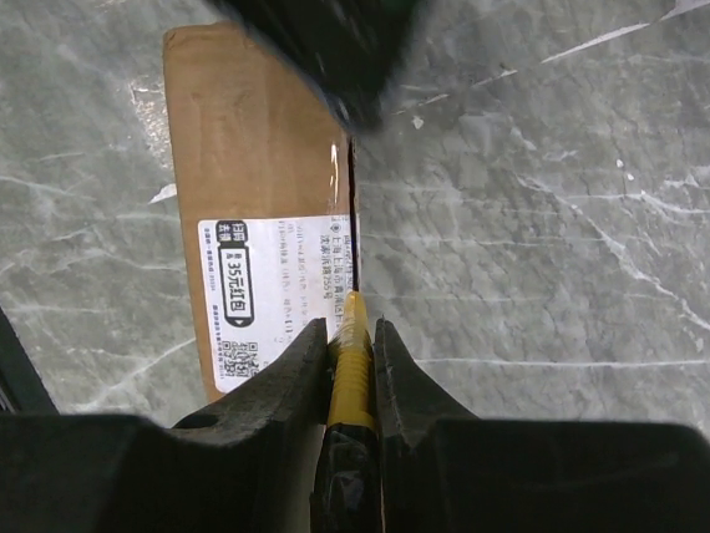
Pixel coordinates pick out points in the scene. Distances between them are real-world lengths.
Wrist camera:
- Give an estimate of the distance between the point at column 278, row 333 and the point at column 97, row 71.
- around 6.8 inches
- Which is further into the scene, the point at column 445, row 379 or the point at column 278, row 333?
- the point at column 445, row 379
- Depth to the point at column 663, row 61, please.
- around 10.7 inches
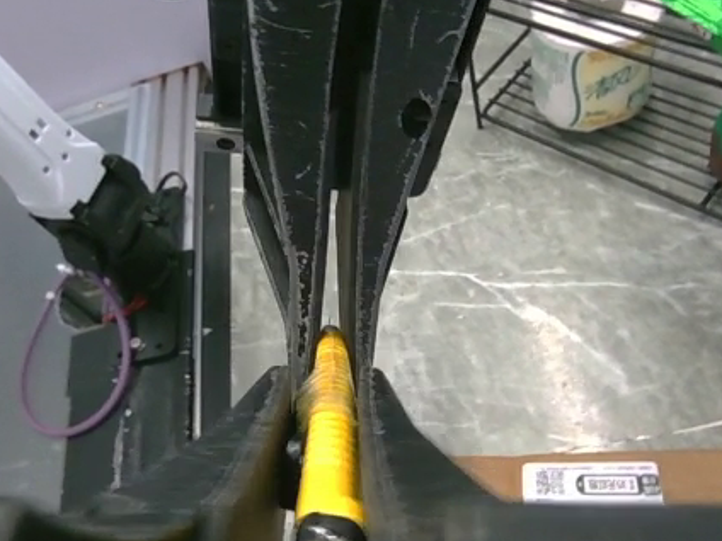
- Give an estimate of the distance between the point at column 424, row 298 and the point at column 663, row 434.
- around 8.3 inches
- Which is further into the scene, the point at column 663, row 434 or the point at column 327, row 39?
- the point at column 663, row 434
- Depth to the point at column 389, row 174, please.
- around 6.6 inches
